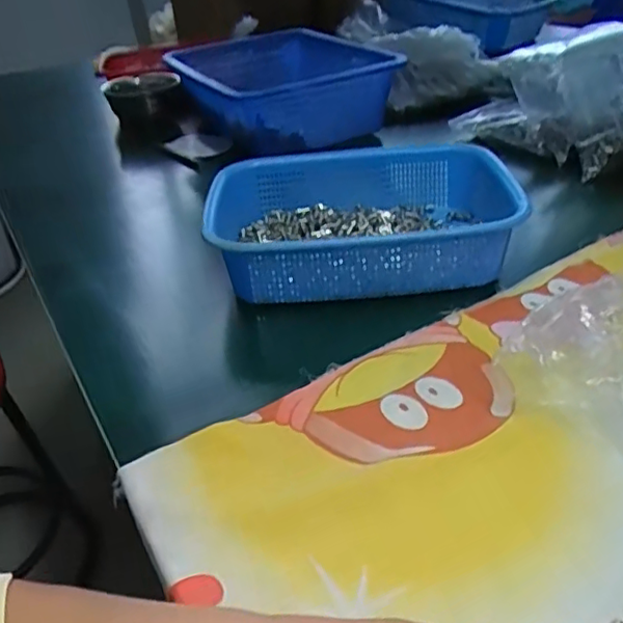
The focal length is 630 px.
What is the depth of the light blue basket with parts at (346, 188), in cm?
61.2
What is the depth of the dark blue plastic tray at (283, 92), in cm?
91.5
